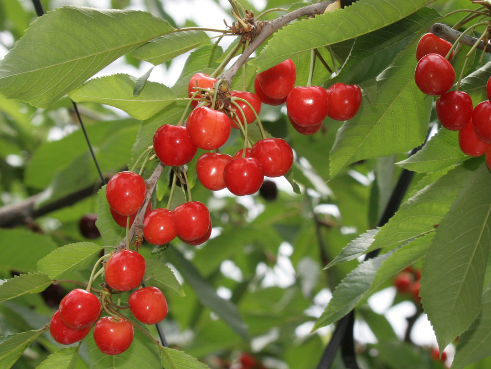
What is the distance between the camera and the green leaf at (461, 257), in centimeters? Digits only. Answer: 35.6
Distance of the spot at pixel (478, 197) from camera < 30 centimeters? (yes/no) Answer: no
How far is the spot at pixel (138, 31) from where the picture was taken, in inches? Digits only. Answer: 14.4
